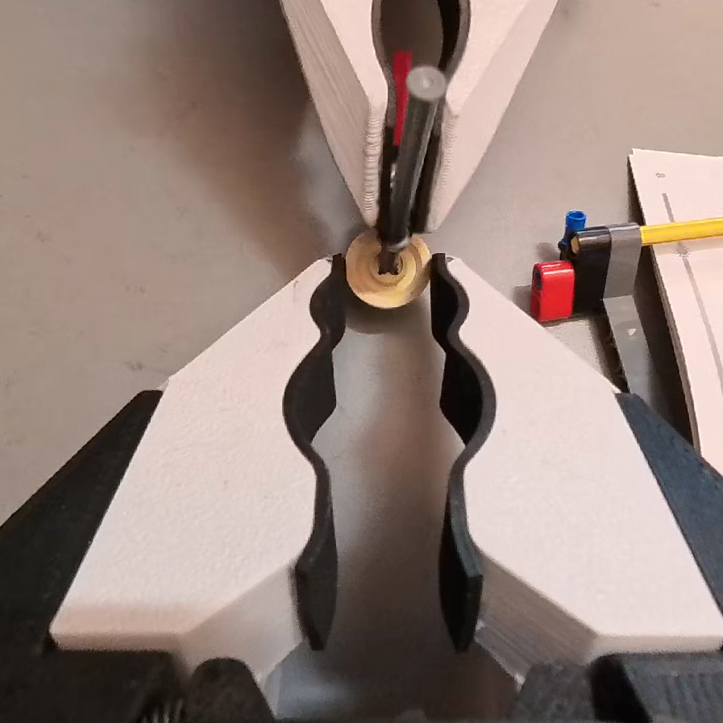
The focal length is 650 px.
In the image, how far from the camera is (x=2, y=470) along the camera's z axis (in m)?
0.150

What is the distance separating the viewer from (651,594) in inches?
2.64

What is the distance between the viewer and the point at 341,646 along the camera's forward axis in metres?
0.141

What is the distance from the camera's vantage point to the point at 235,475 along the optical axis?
3.22 inches

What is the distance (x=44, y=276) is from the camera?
0.537ft

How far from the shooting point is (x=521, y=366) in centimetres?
9.8

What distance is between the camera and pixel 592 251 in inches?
5.90
